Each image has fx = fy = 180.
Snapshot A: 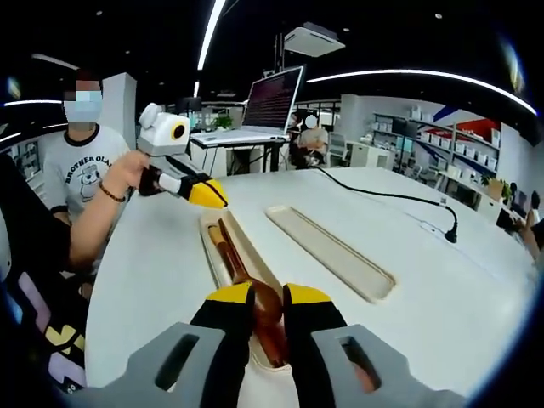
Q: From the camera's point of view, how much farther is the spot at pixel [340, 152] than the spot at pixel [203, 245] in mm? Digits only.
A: 3035
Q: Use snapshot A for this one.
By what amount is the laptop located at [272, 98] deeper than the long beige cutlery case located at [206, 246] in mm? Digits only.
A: 341
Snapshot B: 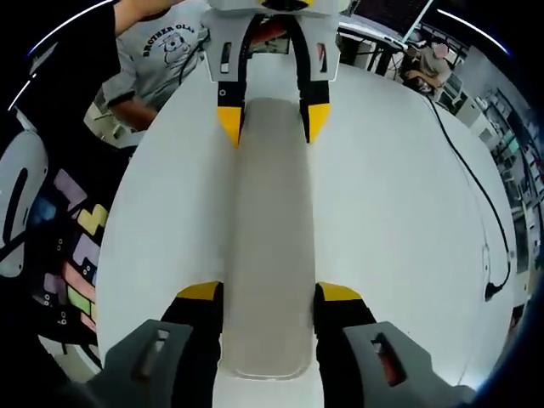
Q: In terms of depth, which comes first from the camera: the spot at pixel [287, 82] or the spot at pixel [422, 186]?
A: spot at pixel [422, 186]
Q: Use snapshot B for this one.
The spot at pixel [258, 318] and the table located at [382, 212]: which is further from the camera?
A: table located at [382, 212]
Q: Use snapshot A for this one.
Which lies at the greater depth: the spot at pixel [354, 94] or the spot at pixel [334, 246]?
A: spot at pixel [354, 94]
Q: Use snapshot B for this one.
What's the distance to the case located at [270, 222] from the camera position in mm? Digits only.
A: 111
